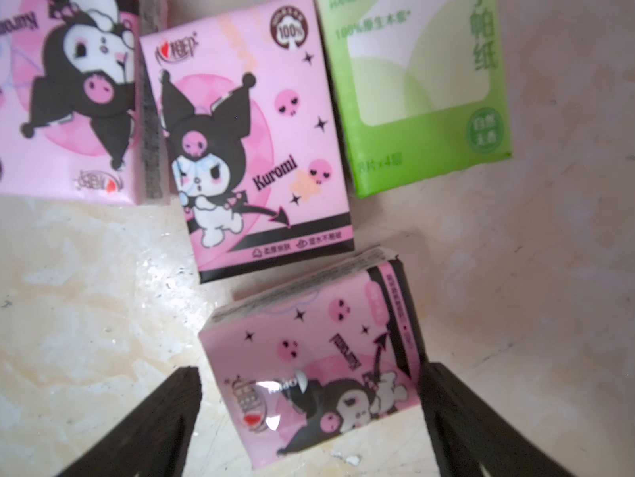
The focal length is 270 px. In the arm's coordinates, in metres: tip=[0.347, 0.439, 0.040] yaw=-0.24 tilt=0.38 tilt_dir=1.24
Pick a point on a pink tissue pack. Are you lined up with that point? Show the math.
Pink tissue pack: pixel (316, 351)
Spot straight below the gripper: (306, 388)
Error right in the picture ≈ 0.002 m
Error up in the picture ≈ 0.016 m
Picture right, in the arm's axes = (cos(yaw), sin(yaw)) = (cos(-0.24), sin(-0.24)) = (0.971, -0.238)
Picture up, in the arm's axes = (-sin(yaw), cos(yaw)) = (0.238, 0.971)
Move = error right × picture right + error up × picture up = 0.002 × (0.971, -0.238) + 0.016 × (0.238, 0.971) = (0.006, 0.015) m
Target = tip + move = (0.347, 0.439) + (0.006, 0.015) = (0.353, 0.454) m
Length of the move = √(0.006² + 0.015²) = 0.016 m
Lined up (within 0.02 m)? 0.016 < 0.02, so yes
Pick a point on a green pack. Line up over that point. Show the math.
Green pack: pixel (413, 53)
Spot straight below the gripper: (306, 388)
Error right in the picture ≈ 0.031 m
Error up in the picture ≈ 0.102 m
Picture right, in the arm's axes = (cos(yaw), sin(yaw)) = (cos(-0.24), sin(-0.24)) = (0.971, -0.238)
Picture up, in the arm's axes = (-sin(yaw), cos(yaw)) = (0.238, 0.971)
Move = error right × picture right + error up × picture up = 0.031 × (0.971, -0.238) + 0.102 × (0.238, 0.971) = (0.054, 0.092) m
Target = tip + move = (0.347, 0.439) + (0.054, 0.092) = (0.401, 0.531) m
Length of the move = √(0.054² + 0.092²) = 0.107 m
Lined up before the move (within 0.02 m)? 0.107 ≥ 0.02, so no
